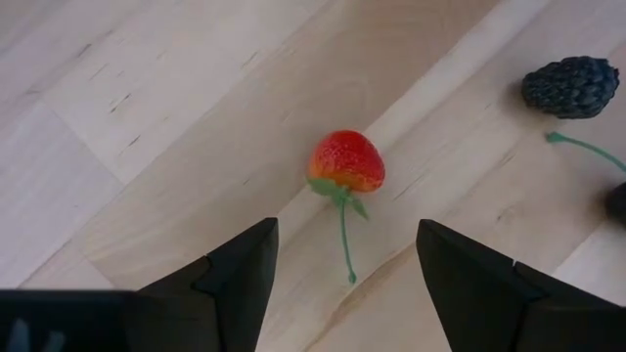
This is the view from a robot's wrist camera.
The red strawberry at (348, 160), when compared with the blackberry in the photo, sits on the left.
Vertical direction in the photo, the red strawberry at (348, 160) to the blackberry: up.
